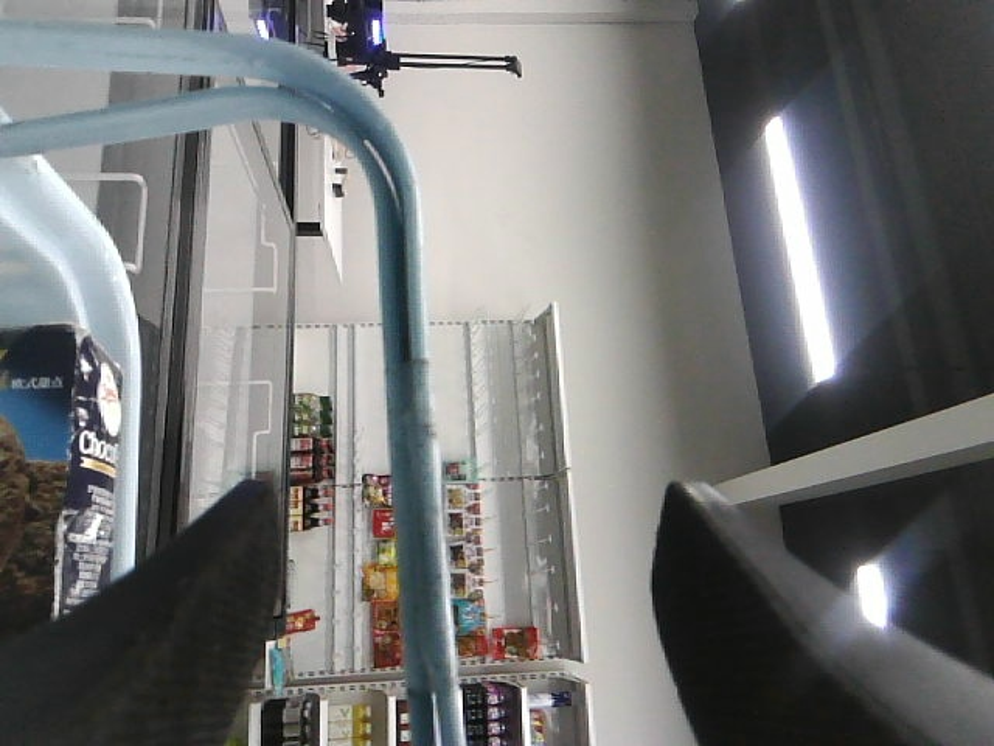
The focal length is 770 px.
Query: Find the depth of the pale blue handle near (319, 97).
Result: 0.163 metres
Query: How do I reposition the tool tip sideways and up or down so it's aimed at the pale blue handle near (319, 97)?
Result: Left: 0.033 metres; up: 0.060 metres
